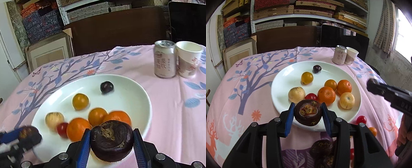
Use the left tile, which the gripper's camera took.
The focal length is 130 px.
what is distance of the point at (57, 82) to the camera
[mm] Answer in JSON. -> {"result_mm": 454}
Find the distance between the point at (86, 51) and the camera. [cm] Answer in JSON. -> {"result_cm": 118.9}
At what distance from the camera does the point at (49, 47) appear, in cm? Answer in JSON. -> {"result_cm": 121.8}
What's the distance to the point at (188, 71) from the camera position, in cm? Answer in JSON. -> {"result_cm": 27.8}
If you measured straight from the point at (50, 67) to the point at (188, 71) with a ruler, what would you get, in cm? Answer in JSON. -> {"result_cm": 56.4}
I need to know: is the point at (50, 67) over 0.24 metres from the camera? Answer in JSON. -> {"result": true}
